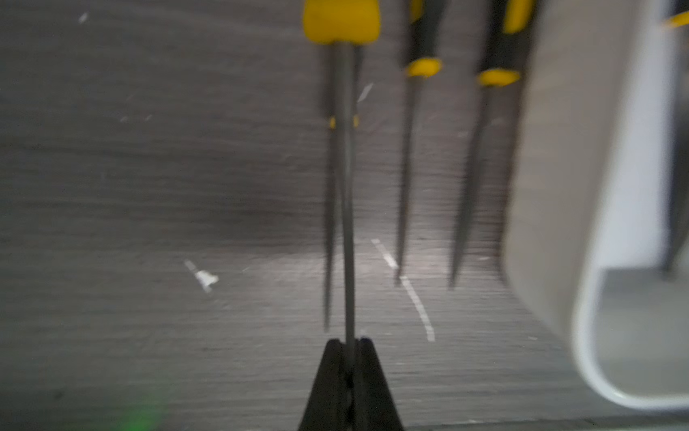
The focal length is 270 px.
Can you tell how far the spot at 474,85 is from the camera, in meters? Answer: ~0.145 m
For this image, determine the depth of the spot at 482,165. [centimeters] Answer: ~15.6 cm
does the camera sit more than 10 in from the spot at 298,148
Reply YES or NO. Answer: NO
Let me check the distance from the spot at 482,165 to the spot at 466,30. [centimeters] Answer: ~6.8 cm
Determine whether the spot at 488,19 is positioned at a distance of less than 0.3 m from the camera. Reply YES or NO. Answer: YES
